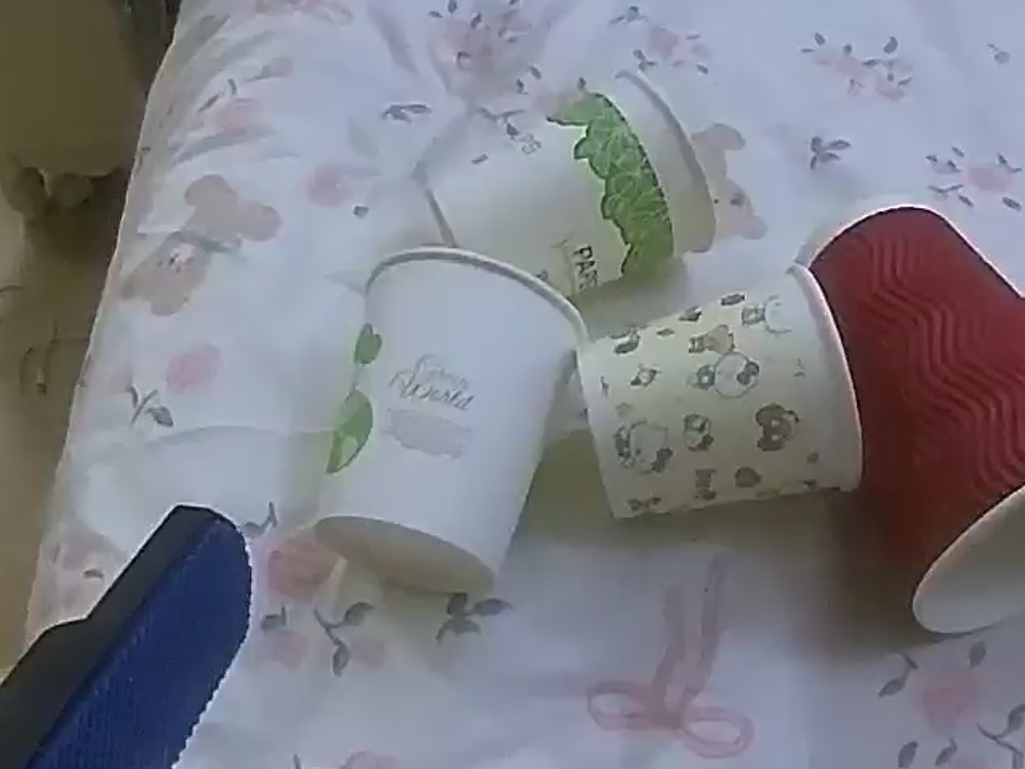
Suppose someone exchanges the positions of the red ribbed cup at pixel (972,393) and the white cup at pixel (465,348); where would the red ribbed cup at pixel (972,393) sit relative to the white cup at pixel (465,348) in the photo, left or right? left
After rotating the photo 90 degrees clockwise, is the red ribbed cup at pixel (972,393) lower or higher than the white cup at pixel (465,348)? lower
